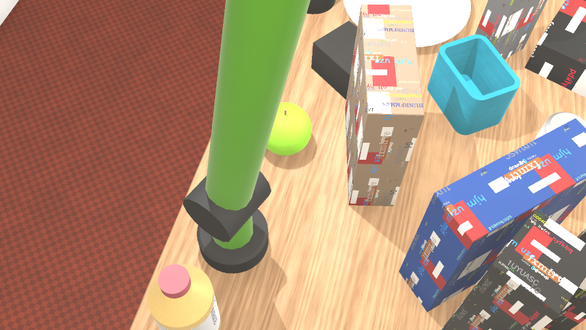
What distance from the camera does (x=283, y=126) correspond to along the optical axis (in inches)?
30.64

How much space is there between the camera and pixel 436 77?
858 millimetres

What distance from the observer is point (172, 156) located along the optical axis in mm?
1889

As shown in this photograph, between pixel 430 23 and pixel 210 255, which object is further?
pixel 430 23

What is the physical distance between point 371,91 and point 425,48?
34.4 centimetres

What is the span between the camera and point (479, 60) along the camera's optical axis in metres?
0.87

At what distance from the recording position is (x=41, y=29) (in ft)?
7.09

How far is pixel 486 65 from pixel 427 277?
1.137 feet

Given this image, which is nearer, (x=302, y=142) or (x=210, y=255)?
(x=210, y=255)

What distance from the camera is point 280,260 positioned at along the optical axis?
748 millimetres

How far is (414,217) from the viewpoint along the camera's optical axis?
78.4 cm

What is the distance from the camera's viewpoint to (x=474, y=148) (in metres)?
0.84

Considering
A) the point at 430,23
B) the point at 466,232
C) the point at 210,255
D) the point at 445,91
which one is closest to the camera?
the point at 466,232

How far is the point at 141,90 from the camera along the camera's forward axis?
79.75 inches

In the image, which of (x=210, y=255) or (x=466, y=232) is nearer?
(x=466, y=232)

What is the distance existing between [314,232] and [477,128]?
0.28 m

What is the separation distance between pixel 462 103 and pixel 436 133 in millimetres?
61

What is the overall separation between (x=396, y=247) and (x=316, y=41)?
316 mm

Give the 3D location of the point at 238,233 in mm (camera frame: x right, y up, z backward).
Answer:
(-62, -78, -685)

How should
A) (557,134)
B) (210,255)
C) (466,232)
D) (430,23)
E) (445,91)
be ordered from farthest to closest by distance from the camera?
(430,23) > (445,91) > (210,255) > (557,134) > (466,232)

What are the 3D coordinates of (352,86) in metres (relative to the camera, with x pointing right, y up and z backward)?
(0.077, 0.100, -0.774)

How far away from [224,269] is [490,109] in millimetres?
413

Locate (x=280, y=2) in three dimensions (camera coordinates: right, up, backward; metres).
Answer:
(-0.007, 0.091, -0.336)
